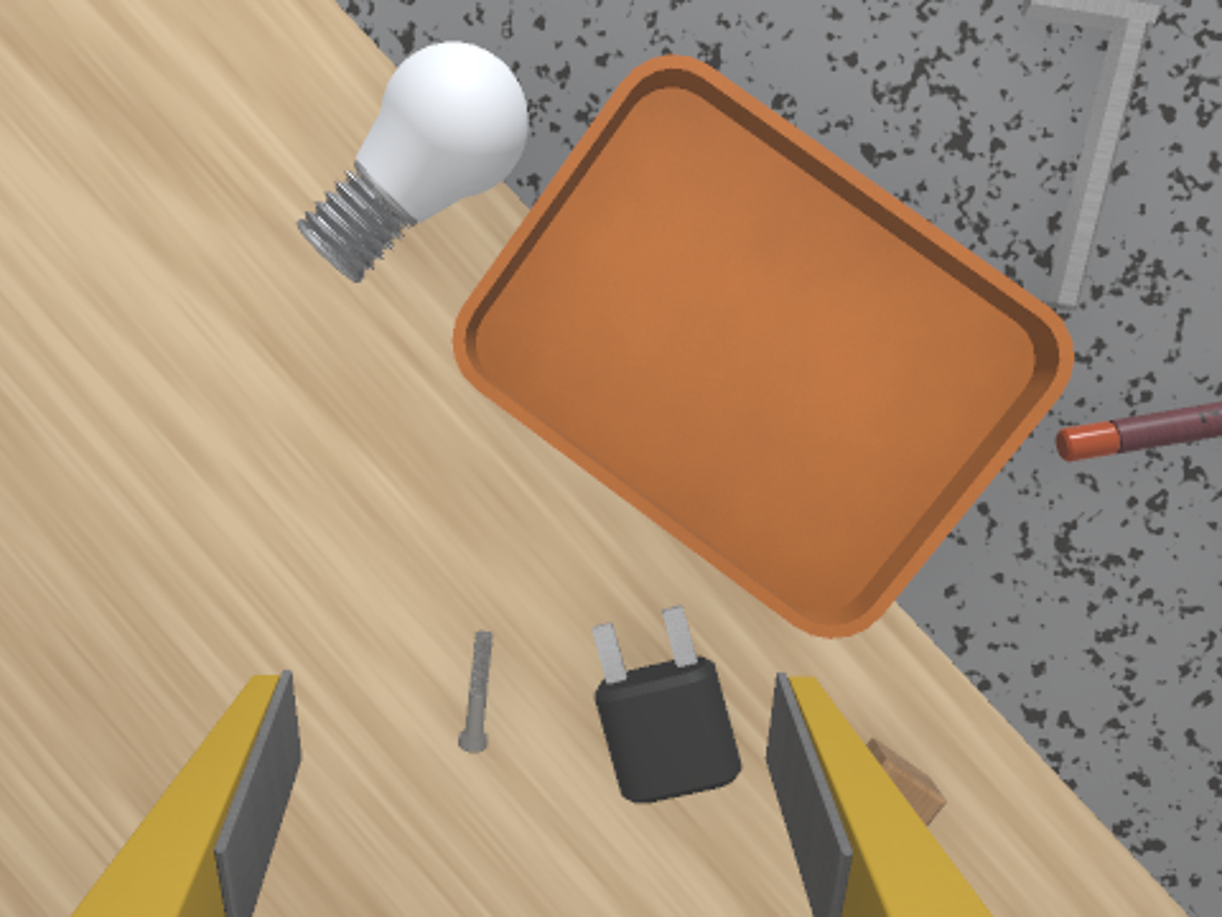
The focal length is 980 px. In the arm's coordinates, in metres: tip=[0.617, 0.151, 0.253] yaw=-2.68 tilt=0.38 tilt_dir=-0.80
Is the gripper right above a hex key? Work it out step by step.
Hex key: pixel (1101, 128)
Going straight down, the gripper lands at: (593, 554)
Offset right in the picture ≈ 0.142 m
Offset up in the picture ≈ 0.126 m
Picture right, in the arm's axes = (cos(yaw), sin(yaw)) = (cos(-2.68), sin(-2.68)) = (-0.895, -0.445)
Picture up, in the arm's axes = (-sin(yaw), cos(yaw)) = (0.445, -0.895)
Move = offset right × picture right + offset up × picture up = 0.142 × (-0.895, -0.445) + 0.126 × (0.445, -0.895) = (-0.071, -0.176) m
Target = tip + move = (0.617, 0.151) + (-0.071, -0.176) = (0.546, -0.025) m
Length of the move = √((-0.071)² + (-0.176)²) = 0.190 m
Lined up (within 0.02 m)? 0.190 ≥ 0.02, so no
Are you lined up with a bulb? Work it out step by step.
Bulb: pixel (421, 154)
Going straight down, the gripper lands at: (593, 554)
Offset right in the picture ≈ -0.046 m
Offset up in the picture ≈ 0.117 m
Picture right, in the arm's axes = (cos(yaw), sin(yaw)) = (cos(-2.68), sin(-2.68)) = (-0.895, -0.445)
Picture up, in the arm's axes = (-sin(yaw), cos(yaw)) = (0.445, -0.895)
Move = offset right × picture right + offset up × picture up = -0.046 × (-0.895, -0.445) + 0.117 × (0.445, -0.895) = (0.093, -0.084) m
Target = tip + move = (0.617, 0.151) + (0.093, -0.084) = (0.710, 0.067) m
Length of the move = √(0.093² + (-0.084)²) = 0.125 m
Lined up (within 0.02 m)? 0.125 ≥ 0.02, so no
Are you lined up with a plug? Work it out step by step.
Plug: pixel (665, 719)
Going straight down, the gripper lands at: (593, 554)
Offset right in the picture ≈ 0.022 m
Offset up in the picture ≈ -0.045 m
Picture right, in the arm's axes = (cos(yaw), sin(yaw)) = (cos(-2.68), sin(-2.68)) = (-0.895, -0.445)
Picture up, in the arm's axes = (-sin(yaw), cos(yaw)) = (0.445, -0.895)
Move = offset right × picture right + offset up × picture up = 0.022 × (-0.895, -0.445) + (-0.045) × (0.445, -0.895) = (-0.040, 0.030) m
Target = tip + move = (0.617, 0.151) + (-0.040, 0.030) = (0.577, 0.181) m
Length of the move = √((-0.040)² + 0.030²) = 0.050 m
Lined up (within 0.02 m)? 0.050 ≥ 0.02, so no
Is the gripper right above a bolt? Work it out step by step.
Bolt: pixel (477, 696)
Going straight down, the gripper lands at: (593, 554)
Offset right in the picture ≈ -0.036 m
Offset up in the picture ≈ -0.045 m
Picture right, in the arm's axes = (cos(yaw), sin(yaw)) = (cos(-2.68), sin(-2.68)) = (-0.895, -0.445)
Picture up, in the arm's axes = (-sin(yaw), cos(yaw)) = (0.445, -0.895)
Move = offset right × picture right + offset up × picture up = -0.036 × (-0.895, -0.445) + (-0.045) × (0.445, -0.895) = (0.012, 0.056) m
Target = tip + move = (0.617, 0.151) + (0.012, 0.056) = (0.629, 0.207) m
Length of the move = √(0.012² + 0.056²) = 0.057 m
Lined up (within 0.02 m)? 0.057 ≥ 0.02, so no
